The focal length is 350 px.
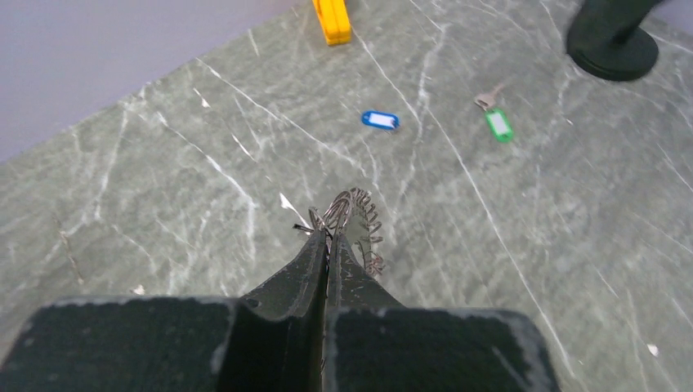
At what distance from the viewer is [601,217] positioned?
38.2 cm

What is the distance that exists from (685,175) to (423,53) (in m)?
0.348

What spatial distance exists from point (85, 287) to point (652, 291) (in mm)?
580

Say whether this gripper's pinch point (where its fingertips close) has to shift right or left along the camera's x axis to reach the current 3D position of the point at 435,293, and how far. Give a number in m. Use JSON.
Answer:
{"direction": "right", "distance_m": 0.096}

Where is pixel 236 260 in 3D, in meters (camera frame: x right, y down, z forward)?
(-0.117, 0.067, 0.377)

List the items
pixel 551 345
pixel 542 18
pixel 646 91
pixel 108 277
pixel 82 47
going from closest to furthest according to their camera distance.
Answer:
pixel 551 345 < pixel 108 277 < pixel 82 47 < pixel 646 91 < pixel 542 18

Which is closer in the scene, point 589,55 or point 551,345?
point 551,345

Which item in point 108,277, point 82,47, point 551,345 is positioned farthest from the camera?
point 82,47

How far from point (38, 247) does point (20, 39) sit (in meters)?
0.230

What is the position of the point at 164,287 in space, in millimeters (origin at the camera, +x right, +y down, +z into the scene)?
(-190, 93, 367)

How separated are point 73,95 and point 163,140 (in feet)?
0.430

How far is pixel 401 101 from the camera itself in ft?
1.533

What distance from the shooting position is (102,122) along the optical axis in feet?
1.547

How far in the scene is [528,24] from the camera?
52.4 centimetres

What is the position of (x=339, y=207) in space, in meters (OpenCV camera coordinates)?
(-0.003, 0.005, 0.180)

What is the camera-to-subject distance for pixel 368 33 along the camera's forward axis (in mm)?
528

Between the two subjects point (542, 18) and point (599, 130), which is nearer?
point (599, 130)

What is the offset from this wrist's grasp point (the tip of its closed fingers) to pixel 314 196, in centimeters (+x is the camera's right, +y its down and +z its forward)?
(-3.0, -2.0, 25.9)

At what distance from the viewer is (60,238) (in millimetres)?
397

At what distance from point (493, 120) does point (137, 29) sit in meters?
0.469

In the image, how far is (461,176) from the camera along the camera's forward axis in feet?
1.353

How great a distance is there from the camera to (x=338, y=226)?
0.165 meters

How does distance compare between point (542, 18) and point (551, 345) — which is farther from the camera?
point (542, 18)

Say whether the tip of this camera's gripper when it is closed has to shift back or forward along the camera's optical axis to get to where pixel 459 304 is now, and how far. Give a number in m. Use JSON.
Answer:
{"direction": "forward", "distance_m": 0.198}

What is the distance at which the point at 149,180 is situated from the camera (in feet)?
1.403

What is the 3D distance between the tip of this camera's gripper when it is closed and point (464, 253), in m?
0.260

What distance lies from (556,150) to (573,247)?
0.123 meters
